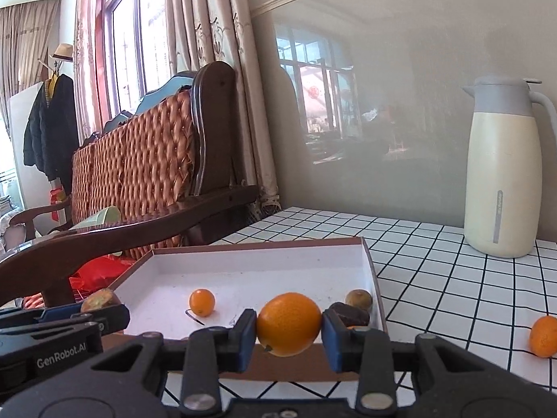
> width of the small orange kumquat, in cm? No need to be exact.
approximately 3 centimeters
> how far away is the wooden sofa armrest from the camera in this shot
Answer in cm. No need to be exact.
approximately 47 centimeters
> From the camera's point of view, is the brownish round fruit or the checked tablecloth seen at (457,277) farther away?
the checked tablecloth
